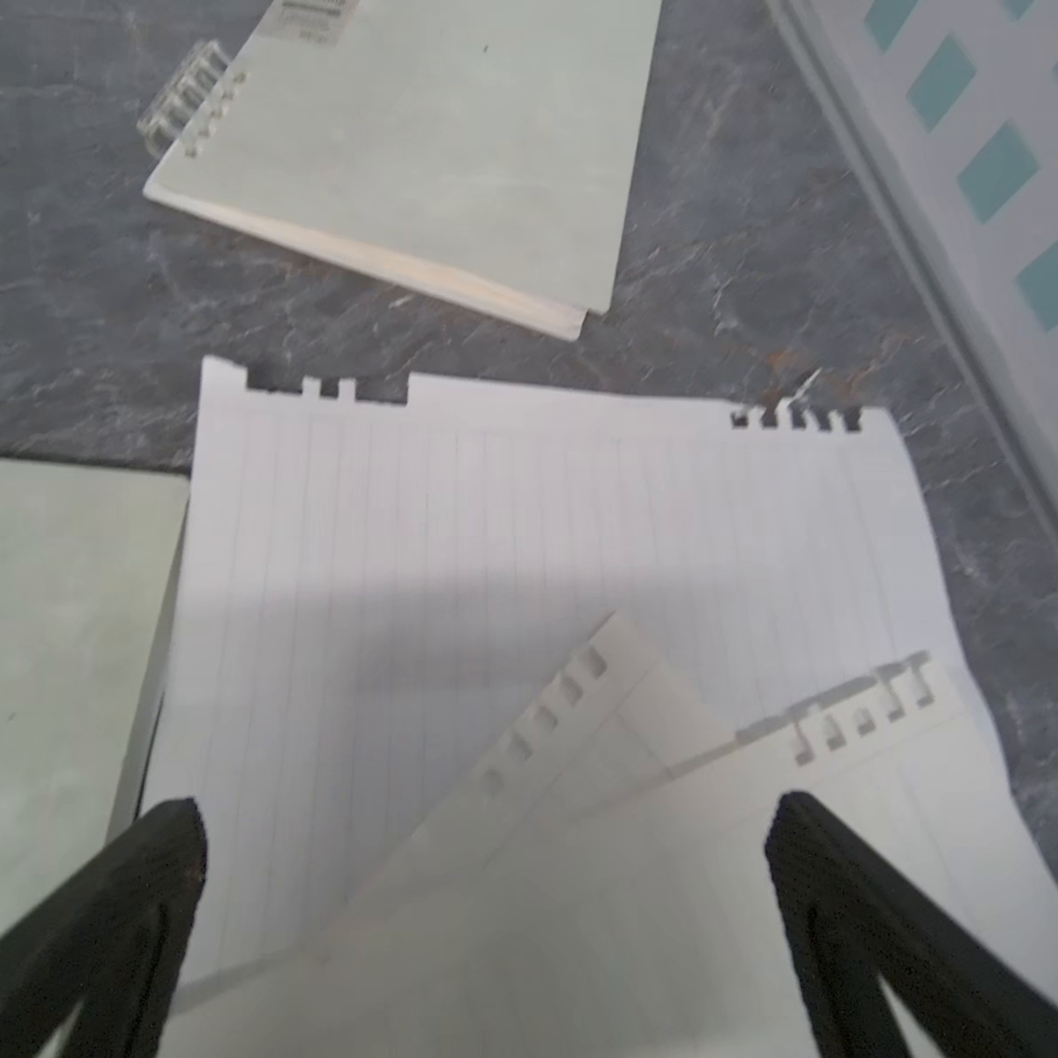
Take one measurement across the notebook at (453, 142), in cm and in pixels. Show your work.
Actual size ≈ 17.3 cm
Opposite edges: (162, 94), (630, 172)
Size in pixels = sqrt((630 - 162)^2 + (172 - 94)^2) = 474 px
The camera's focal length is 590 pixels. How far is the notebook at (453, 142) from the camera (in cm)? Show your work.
Distance = focal length * actual size / size in pixels = 590 * 17.3 / 474 = 21.5 cm
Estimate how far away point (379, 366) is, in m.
0.181
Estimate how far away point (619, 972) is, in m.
0.128
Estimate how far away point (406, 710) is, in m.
0.143
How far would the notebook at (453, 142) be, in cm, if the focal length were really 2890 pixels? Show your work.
Distance = focal length * actual size / size in pixels = 2890 * 17.3 / 474 = 105.5 cm
